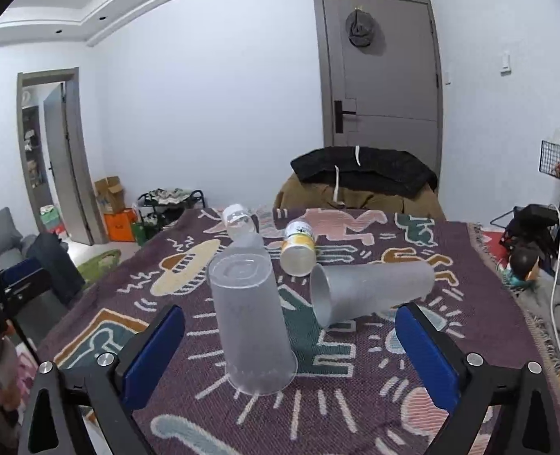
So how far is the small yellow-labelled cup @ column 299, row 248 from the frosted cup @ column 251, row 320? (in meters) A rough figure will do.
0.2 m

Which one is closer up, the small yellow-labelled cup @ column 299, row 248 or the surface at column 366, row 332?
the surface at column 366, row 332

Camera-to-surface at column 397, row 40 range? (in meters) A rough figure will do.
1.3 m

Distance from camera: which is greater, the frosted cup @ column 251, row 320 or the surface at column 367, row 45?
the surface at column 367, row 45

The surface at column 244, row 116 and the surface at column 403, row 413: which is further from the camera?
the surface at column 244, row 116

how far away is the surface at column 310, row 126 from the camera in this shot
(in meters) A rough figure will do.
1.7 m

